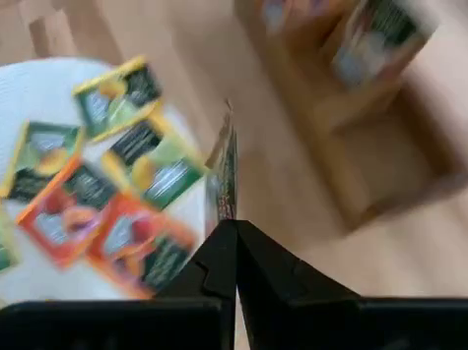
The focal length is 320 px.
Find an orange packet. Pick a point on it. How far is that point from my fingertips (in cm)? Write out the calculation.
Where the fingertips would meet: pixel (239, 232), depth ≈ 10.9 cm
Orange packet: pixel (140, 251), depth ≈ 24.2 cm
Ahead = object depth − fingertip depth = 24.2 − 10.9 = 13.3 cm
Right of the fingertips ≈ -6.2 cm
Down from the fingertips ≈ 3.7 cm
Straight-line distance = √(ahead² + right² + down²) = √(13.3² + (-6.2)² + 3.7²) = 15.1 cm
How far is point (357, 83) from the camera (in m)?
0.229
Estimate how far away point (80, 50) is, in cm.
33.1
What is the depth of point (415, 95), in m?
0.216
